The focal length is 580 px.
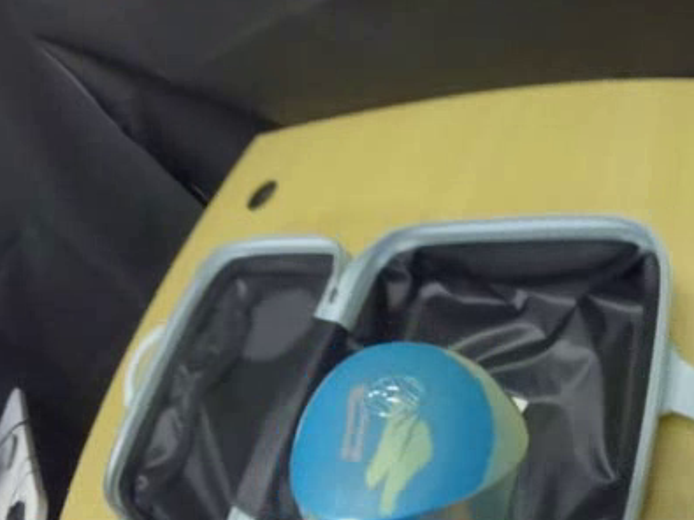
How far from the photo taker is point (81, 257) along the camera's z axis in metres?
0.882

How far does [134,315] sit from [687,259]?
3.030 feet

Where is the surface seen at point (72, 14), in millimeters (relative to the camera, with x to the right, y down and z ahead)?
(-315, -333, 556)

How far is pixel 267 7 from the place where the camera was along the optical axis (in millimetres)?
578

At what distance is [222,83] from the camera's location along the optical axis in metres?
0.656

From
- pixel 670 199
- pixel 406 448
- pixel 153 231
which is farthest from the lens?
pixel 153 231

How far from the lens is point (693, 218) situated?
0.350 metres

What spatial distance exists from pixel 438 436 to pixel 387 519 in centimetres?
1.5

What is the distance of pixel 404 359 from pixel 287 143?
693mm

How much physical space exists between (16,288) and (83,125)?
16.78 inches

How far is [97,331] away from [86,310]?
0.074m

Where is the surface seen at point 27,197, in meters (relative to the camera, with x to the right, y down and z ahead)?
(-0.478, -0.127, 0.772)

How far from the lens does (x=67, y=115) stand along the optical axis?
2.189 feet

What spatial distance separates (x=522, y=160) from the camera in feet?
1.556

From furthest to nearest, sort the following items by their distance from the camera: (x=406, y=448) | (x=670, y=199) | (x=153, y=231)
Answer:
(x=153, y=231) > (x=670, y=199) > (x=406, y=448)

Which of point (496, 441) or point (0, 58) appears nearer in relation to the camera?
point (496, 441)

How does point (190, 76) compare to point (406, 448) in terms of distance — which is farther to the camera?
point (190, 76)

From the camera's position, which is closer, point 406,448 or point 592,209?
point 406,448

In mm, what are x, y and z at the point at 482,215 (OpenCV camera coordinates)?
(109, -44, 464)

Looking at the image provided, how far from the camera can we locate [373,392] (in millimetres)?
82

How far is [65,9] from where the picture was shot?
0.548 metres

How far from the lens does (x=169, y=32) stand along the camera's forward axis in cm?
59.3

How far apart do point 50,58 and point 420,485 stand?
72.3cm
